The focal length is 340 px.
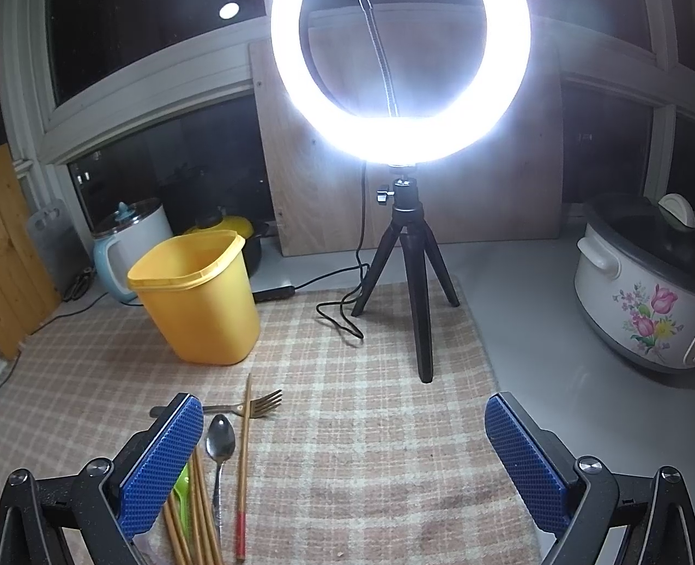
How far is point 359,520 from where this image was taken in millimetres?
226

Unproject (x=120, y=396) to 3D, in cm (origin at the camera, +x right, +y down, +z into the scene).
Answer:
(-31.1, 15.2, 36.2)

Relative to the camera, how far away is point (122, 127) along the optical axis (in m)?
0.547

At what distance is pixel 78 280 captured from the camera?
0.667 meters

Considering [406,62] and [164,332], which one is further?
[406,62]

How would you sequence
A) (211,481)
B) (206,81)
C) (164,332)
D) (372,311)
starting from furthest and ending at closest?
(206,81), (372,311), (164,332), (211,481)

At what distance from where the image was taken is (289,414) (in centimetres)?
32.9

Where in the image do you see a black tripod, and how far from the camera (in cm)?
(414, 274), 33.0 cm

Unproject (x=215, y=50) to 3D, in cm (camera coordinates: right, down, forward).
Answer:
(-23.8, -42.5, 46.9)

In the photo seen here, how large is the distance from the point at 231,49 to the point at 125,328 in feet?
1.741

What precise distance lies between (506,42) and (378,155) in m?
0.157

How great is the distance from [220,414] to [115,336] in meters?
0.315

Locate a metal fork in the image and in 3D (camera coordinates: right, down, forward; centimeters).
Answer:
[258, 403], at (-9.8, 13.2, 34.3)

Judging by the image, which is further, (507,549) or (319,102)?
(319,102)

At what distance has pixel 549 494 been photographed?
0.193 ft

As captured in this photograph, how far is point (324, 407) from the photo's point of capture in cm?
33.3

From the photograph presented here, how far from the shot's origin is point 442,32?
42.7 cm

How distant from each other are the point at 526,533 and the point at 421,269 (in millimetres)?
267

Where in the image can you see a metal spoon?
(218,448)

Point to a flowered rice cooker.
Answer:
[662, 290]

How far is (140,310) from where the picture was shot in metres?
0.534

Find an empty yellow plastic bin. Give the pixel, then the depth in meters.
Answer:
[198,298], 0.331 meters
